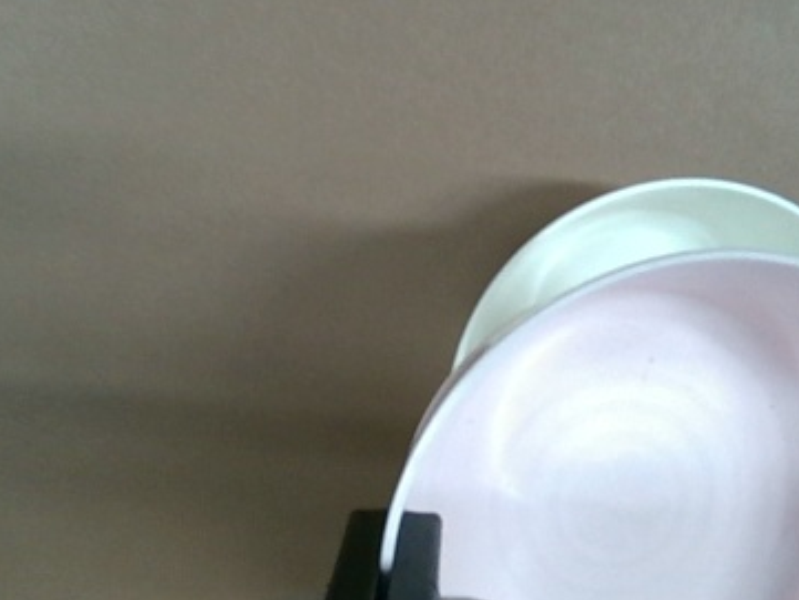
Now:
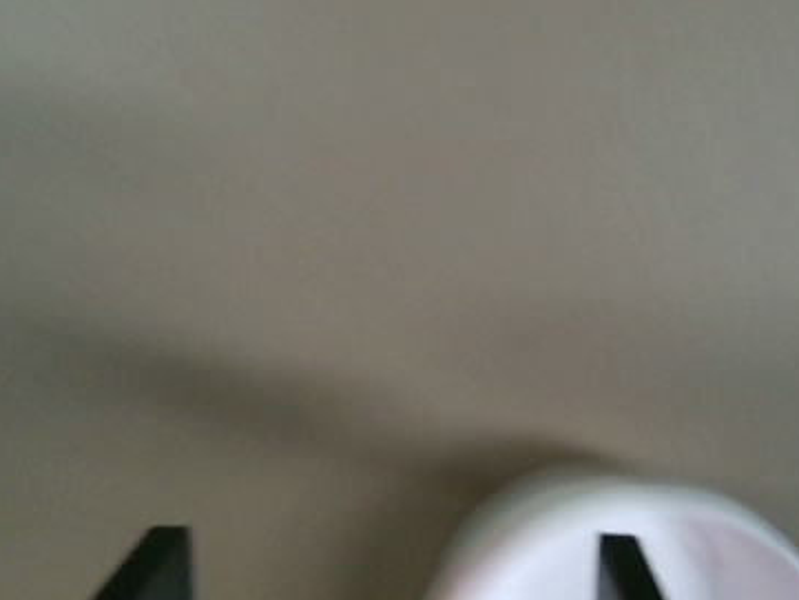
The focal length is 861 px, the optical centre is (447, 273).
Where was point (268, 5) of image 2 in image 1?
out of view
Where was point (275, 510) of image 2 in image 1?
[270, 292]
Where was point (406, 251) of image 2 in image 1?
out of view
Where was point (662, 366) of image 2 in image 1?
[666, 71]
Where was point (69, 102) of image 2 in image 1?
out of view
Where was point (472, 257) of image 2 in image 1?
out of view
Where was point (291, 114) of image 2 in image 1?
out of view
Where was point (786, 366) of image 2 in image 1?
out of view
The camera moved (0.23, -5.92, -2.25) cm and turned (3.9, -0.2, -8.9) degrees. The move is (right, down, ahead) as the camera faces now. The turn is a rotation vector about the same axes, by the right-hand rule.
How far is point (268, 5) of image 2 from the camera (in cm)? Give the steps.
Same point in image 1: out of view, so can't triangulate
Depth ≈ 25.0 cm
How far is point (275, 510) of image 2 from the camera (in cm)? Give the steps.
Same point in image 1: (270, 292)
Lens distortion: small
Corrected for the turn = (270, 292) rotated by (-3.9, 0.2, 8.9) degrees = (267, 323)
Shift in y = 323 − 510 = -187 px
Pixels from centre = 323 − 273 = 50 px
Depth = (focal length × move down − pixels from centre × move ahead) / shift = (861 × (-5.92) − 50 × (-2.25)) / (-187) = (-5097.12 − (-112.5)) / (-187) = -4984.62 / (-187) = 26.7 cm
